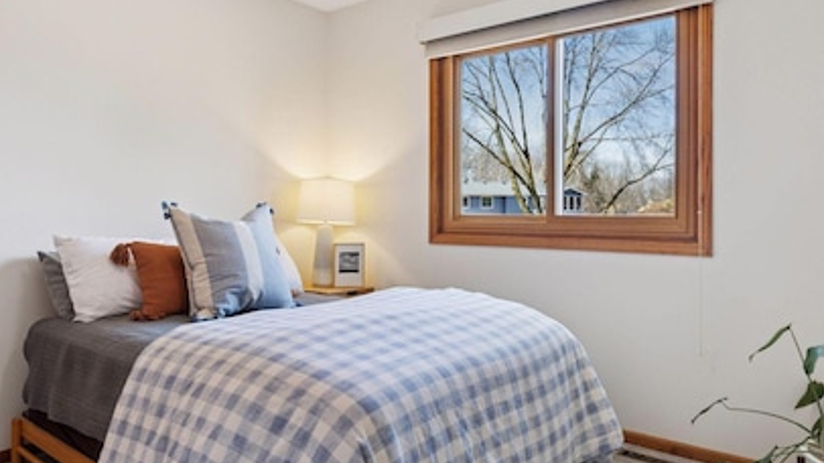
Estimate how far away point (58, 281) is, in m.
2.588
